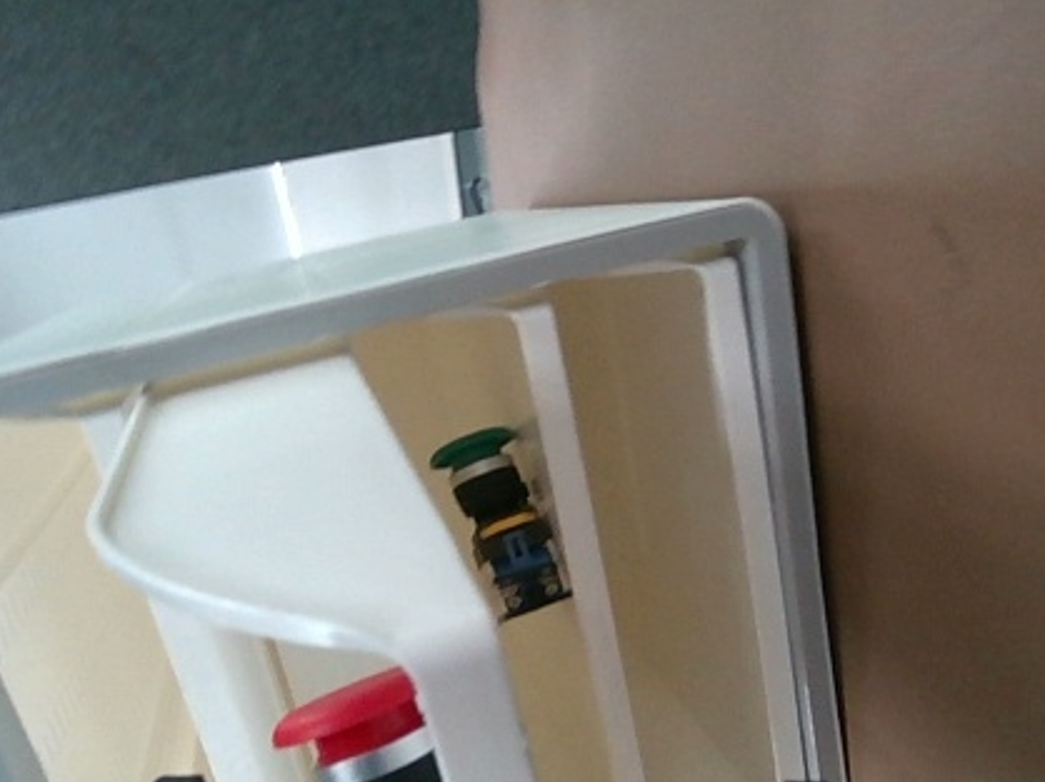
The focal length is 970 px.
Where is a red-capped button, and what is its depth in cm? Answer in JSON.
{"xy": [361, 718], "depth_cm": 19.4}
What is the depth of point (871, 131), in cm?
27.0
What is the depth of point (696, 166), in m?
0.385
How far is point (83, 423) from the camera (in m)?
0.279
